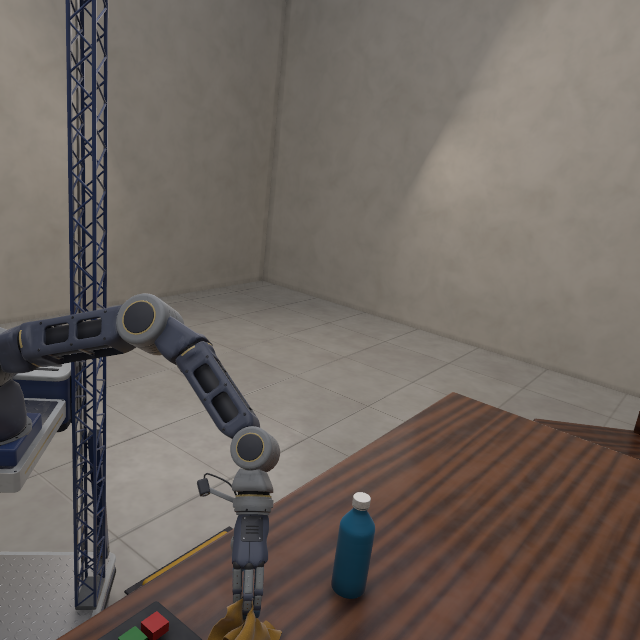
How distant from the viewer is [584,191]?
4307 millimetres

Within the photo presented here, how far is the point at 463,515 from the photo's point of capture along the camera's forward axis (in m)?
1.35

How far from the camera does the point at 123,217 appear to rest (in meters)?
4.84

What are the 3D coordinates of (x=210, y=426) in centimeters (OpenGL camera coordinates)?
(-60.2, -58.6, -315.0)

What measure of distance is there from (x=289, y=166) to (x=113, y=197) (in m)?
1.95

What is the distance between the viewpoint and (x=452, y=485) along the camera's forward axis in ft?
4.84

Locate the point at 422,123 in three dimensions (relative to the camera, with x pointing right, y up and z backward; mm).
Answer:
(894, 1714, -4997)

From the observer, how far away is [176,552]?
2.19 meters

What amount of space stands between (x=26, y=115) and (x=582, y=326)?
439.2cm

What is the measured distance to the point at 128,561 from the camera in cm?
211.7

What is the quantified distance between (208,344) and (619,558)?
101.8 cm

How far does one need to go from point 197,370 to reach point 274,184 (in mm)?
5351

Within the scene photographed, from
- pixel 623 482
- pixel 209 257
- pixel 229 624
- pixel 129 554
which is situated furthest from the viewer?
pixel 209 257

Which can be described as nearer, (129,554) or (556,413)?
(129,554)

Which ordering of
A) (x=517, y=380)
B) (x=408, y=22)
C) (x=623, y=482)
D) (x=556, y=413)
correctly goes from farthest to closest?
(x=408, y=22)
(x=517, y=380)
(x=556, y=413)
(x=623, y=482)

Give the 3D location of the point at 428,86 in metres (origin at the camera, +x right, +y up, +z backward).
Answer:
(0.930, 2.000, -4.908)

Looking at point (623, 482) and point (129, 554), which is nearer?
point (623, 482)

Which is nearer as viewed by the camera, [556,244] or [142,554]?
[142,554]

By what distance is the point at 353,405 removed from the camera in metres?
3.61

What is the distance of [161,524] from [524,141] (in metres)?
3.85

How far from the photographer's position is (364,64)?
5.24 metres

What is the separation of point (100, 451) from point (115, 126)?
143.16 inches

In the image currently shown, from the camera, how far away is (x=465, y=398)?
79.62 inches
